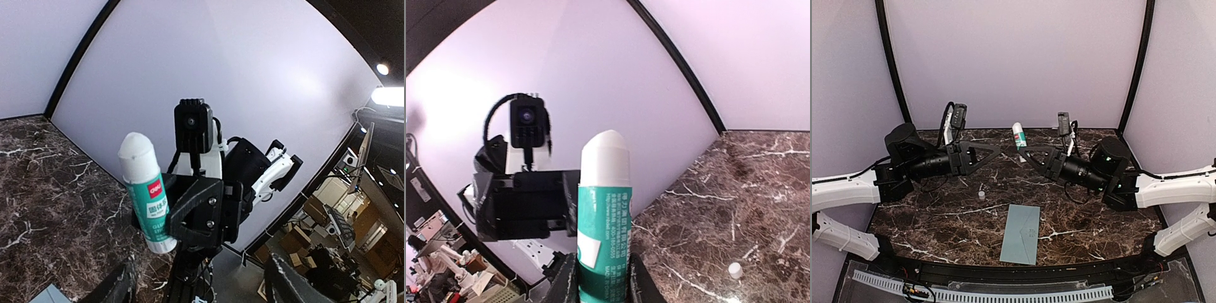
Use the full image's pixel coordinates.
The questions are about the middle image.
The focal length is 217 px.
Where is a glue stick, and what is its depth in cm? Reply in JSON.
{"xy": [604, 208], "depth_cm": 7.9}
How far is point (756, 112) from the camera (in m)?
0.598
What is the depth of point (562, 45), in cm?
66.5
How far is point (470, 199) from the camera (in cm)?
44.2
